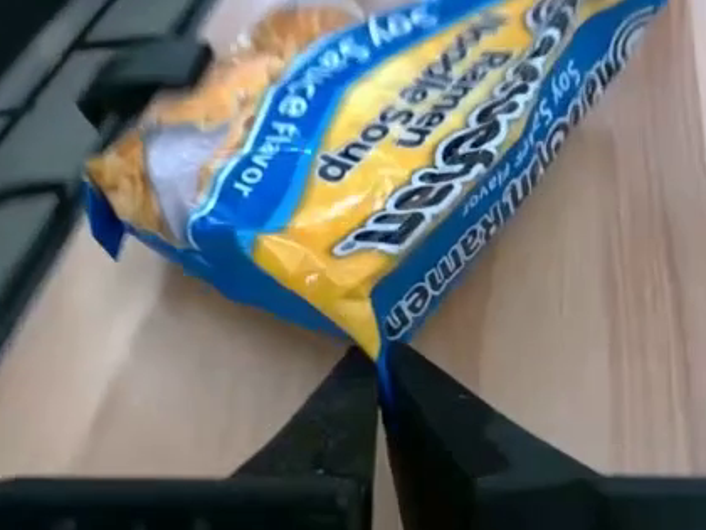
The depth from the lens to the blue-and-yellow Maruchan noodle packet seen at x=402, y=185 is 0.12 m.
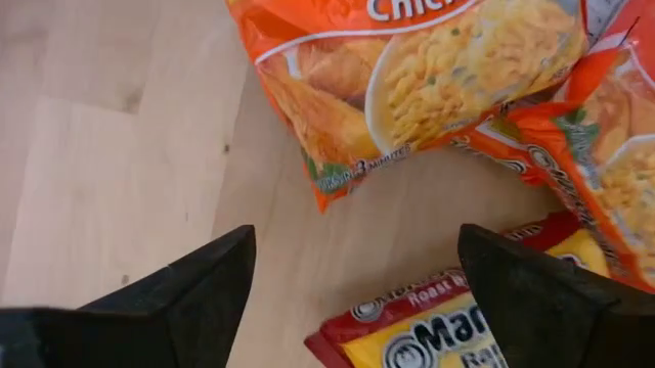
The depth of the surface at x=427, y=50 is 0.11 m.
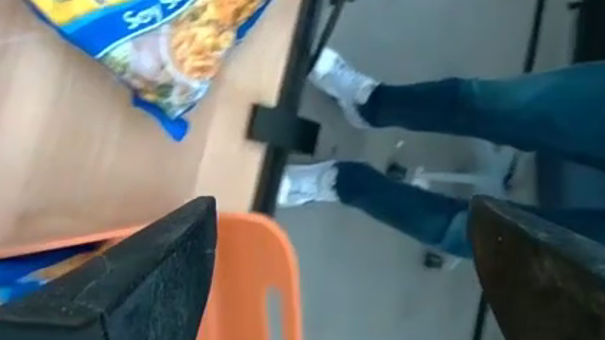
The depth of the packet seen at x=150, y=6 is 0.24 m.
